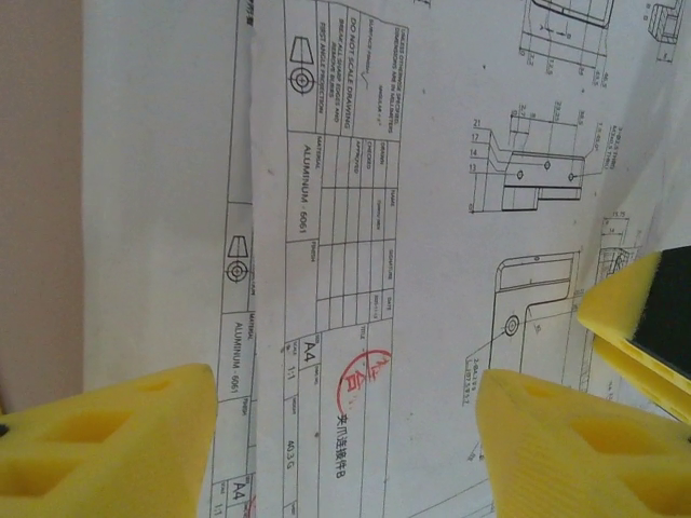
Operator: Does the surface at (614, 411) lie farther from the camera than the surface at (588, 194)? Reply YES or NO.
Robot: NO.
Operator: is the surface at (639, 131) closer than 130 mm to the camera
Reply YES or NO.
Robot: NO.
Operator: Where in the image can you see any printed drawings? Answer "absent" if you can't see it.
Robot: (432, 162)
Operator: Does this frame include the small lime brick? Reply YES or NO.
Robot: NO.
